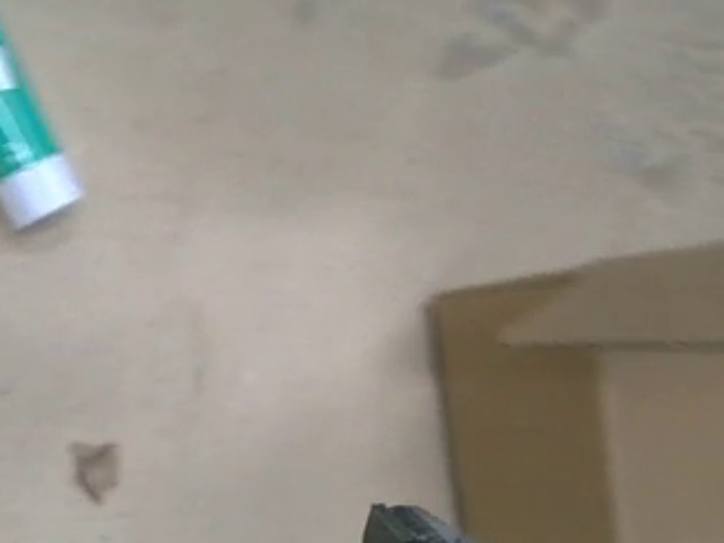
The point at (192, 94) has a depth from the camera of 27.4 cm.
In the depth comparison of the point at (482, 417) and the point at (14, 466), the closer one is the point at (14, 466).
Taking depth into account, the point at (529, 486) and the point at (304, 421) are 6.9 cm apart.
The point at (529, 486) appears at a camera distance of 29.1 cm.
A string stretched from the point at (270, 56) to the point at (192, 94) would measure 3.0 cm.
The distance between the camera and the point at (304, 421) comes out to 28.4 cm.
